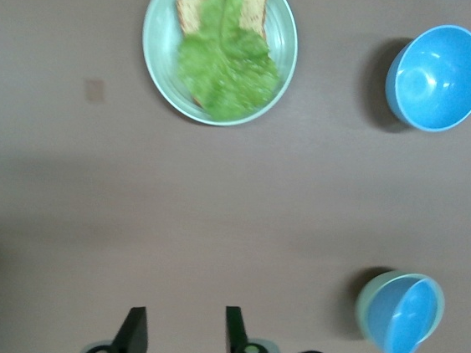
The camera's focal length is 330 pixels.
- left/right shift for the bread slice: Right 0.066 m.
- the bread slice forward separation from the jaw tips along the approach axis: 0.265 m.
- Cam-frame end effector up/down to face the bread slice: Up.
